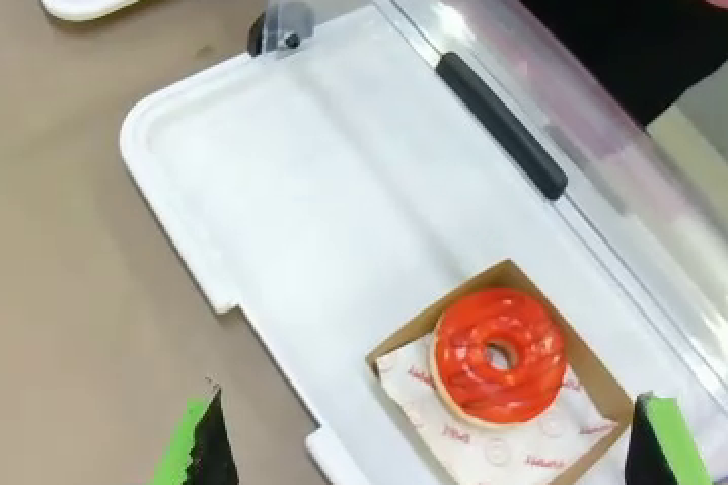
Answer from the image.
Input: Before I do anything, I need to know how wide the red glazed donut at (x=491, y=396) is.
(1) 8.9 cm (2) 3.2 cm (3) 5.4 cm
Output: (1)
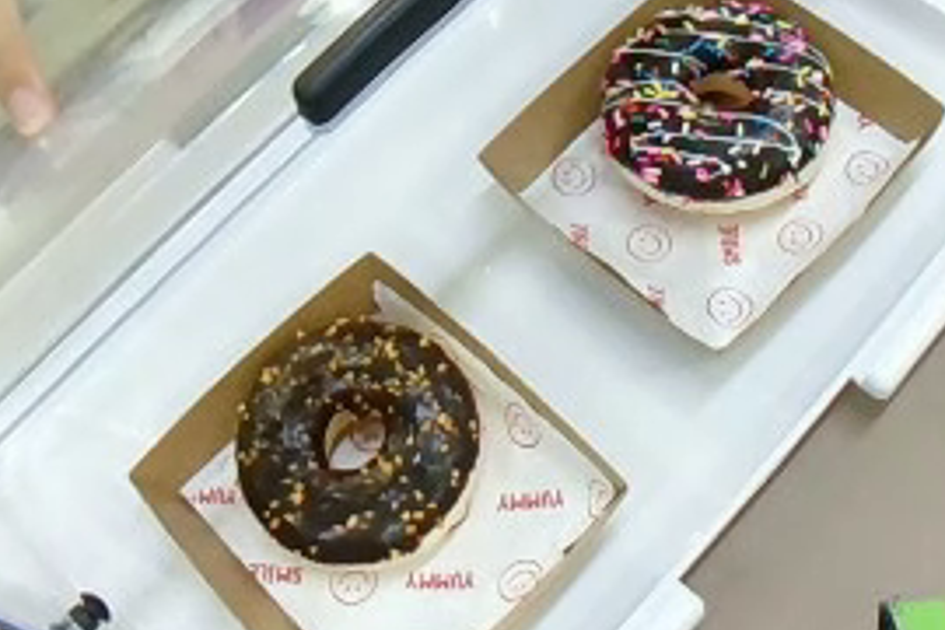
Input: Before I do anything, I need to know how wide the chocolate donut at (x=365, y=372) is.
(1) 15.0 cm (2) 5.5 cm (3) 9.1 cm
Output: (3)
